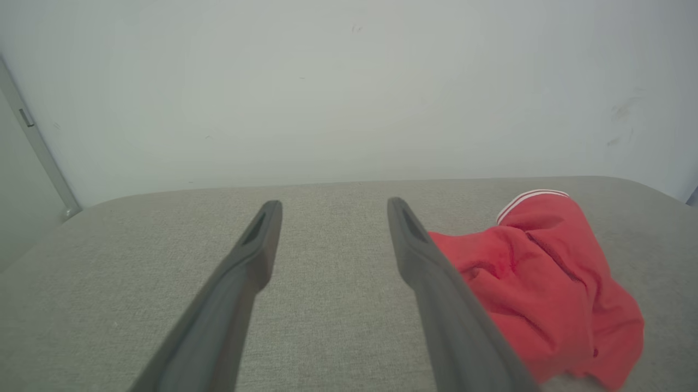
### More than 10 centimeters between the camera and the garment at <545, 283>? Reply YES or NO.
YES.

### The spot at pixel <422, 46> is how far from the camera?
Approx. 53.4 centimeters.

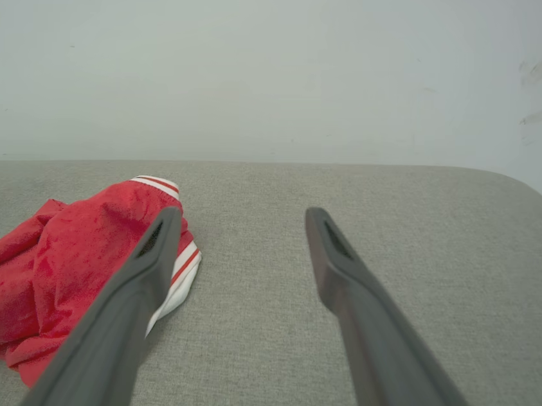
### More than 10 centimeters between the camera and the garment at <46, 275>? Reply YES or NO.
YES.

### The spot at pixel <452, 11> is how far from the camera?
Approx. 51.1 centimeters.

